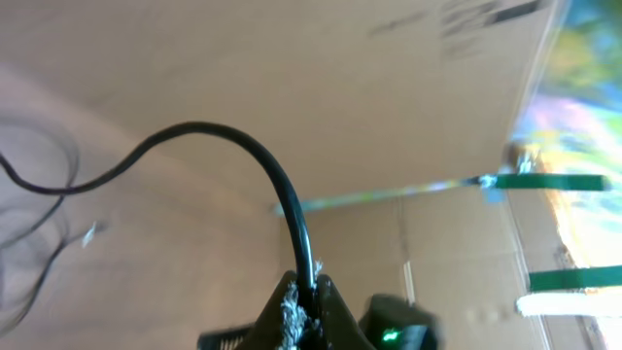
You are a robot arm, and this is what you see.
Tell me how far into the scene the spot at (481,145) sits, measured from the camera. Roughly 30.3 inches.
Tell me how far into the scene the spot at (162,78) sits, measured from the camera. Roughly 20.6 inches.
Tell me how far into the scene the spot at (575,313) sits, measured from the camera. Roughly 30.9 inches.
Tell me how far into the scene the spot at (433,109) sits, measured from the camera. Roughly 24.8 inches.
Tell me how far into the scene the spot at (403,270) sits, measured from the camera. Roughly 38.0 inches.
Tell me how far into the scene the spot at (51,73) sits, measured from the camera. Roughly 19.6 inches.
